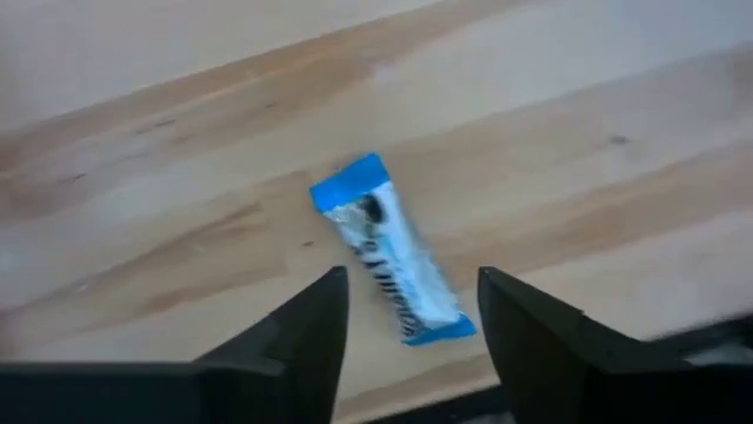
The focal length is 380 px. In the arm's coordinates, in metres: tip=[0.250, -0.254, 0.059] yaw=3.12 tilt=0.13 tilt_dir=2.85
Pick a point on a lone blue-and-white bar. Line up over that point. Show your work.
Lone blue-and-white bar: pixel (394, 265)
Spot straight below the gripper: (390, 218)
Offset right in the image: about 0.001 m
Offset up in the image: about -0.020 m
Image right, in the arm's axes = (cos(yaw), sin(yaw)) = (cos(3.12), sin(3.12)) = (-1.000, 0.022)
Image up, in the arm's axes = (-sin(yaw), cos(yaw)) = (-0.022, -1.000)
Move = offset right * image right + offset up * image up = 0.001 * (-1.000, 0.022) + (-0.020) * (-0.022, -1.000) = (-0.001, 0.020) m
Goal = tip + move = (0.250, -0.254) + (-0.001, 0.020) = (0.249, -0.234) m
Distance to move = sqrt((-0.001)^2 + 0.020^2) = 0.02002 m
Already lined up (within 0.02 m)? 0.02002 >= 0.02, so no
